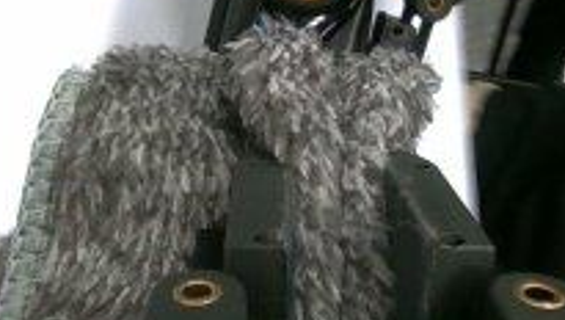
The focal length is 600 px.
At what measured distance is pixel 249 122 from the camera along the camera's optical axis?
0.363ft

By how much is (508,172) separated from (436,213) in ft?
0.904

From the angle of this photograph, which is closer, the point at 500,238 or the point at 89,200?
the point at 89,200

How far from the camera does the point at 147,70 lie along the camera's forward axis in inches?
5.44

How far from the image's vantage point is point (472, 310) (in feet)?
0.251

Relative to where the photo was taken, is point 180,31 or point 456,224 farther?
point 180,31

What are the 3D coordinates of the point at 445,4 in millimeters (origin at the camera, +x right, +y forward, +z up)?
(42, 156, 41)

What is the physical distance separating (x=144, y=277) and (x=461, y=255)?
58mm

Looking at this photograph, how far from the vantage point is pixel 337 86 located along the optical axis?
0.116 m

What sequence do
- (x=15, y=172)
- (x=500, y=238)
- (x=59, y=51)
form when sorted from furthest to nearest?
(x=500, y=238)
(x=59, y=51)
(x=15, y=172)

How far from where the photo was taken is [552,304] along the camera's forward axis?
69 millimetres

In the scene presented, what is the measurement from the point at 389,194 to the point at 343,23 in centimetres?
7.8

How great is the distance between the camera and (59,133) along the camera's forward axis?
0.130 metres

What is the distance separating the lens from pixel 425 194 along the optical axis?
0.090m

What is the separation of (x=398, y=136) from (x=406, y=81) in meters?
0.015

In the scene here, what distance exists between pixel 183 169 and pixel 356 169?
3.6cm

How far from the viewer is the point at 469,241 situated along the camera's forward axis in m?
0.078

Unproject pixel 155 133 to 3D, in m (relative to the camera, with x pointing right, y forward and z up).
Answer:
(-0.027, 0.125, 0.005)

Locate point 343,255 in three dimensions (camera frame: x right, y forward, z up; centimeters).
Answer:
(0.9, 9.4, -1.5)

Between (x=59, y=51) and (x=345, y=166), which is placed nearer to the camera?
(x=345, y=166)

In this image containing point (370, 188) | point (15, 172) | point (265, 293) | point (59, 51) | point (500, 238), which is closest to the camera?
point (265, 293)

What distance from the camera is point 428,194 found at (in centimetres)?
9.0
